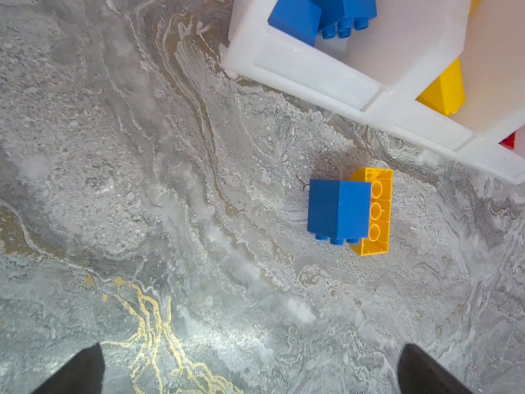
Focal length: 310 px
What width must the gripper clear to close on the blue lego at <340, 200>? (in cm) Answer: Around 4.4 cm.
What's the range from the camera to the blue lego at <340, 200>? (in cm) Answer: Around 20.9 cm.
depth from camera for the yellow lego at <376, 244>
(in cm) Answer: Around 24.9 cm.
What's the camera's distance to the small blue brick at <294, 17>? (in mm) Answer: Around 197 mm.
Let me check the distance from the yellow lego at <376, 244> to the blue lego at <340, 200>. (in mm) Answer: Around 67 mm.
